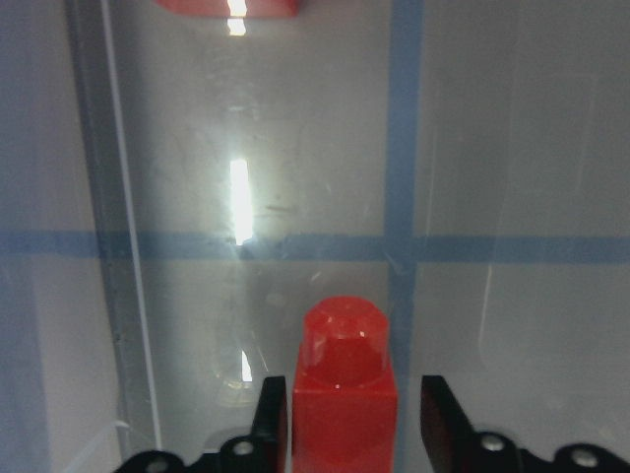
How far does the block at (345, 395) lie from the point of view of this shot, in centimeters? 13.4
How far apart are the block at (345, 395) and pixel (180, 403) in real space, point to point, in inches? 3.0
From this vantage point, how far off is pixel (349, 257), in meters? 0.160
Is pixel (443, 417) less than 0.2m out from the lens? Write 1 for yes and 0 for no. 1
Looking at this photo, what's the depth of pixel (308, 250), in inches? 6.3
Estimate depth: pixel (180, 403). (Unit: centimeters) 17.7
